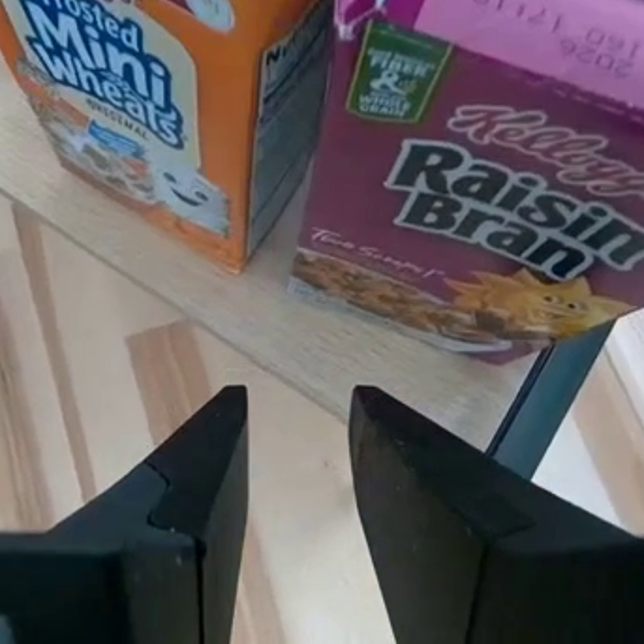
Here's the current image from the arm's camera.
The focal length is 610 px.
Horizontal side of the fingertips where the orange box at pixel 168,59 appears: left
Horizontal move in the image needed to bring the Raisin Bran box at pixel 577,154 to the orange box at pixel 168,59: left.
